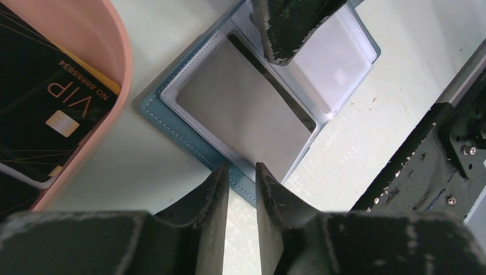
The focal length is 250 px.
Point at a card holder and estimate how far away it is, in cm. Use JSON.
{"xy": [243, 109], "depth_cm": 15.5}
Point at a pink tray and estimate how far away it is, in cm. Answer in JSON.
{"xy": [81, 24], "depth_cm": 11.4}
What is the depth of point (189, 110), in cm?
14.1
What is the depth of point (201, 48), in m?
0.142
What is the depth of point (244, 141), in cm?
15.8
